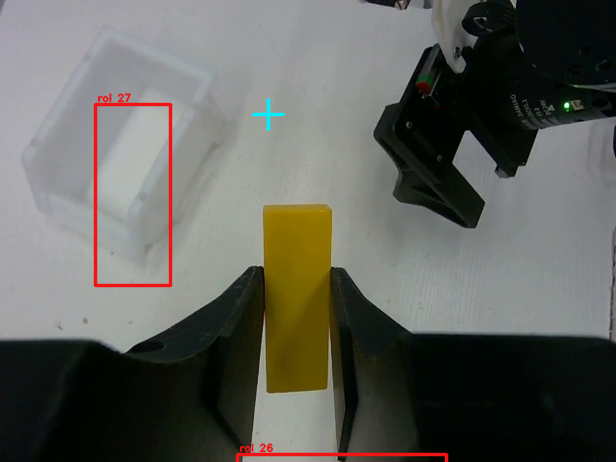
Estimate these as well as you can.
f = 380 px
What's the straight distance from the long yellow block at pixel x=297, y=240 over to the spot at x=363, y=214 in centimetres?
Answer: 25.7 centimeters
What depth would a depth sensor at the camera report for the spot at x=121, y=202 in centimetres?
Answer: 38.9 centimeters
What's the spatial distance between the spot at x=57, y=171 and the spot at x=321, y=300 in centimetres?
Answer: 34.0 centimeters
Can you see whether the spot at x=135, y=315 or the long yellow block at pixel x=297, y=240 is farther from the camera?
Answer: The spot at x=135, y=315
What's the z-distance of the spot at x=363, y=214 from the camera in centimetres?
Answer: 38.4 centimeters
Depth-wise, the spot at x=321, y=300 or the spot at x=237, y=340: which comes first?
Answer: The spot at x=237, y=340
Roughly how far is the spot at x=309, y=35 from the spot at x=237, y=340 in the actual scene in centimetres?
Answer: 42.4 centimeters
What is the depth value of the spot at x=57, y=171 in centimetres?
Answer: 35.6 centimeters
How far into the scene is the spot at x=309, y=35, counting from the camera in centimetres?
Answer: 42.8 centimeters
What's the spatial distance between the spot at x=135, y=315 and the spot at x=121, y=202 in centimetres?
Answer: 11.8 centimeters
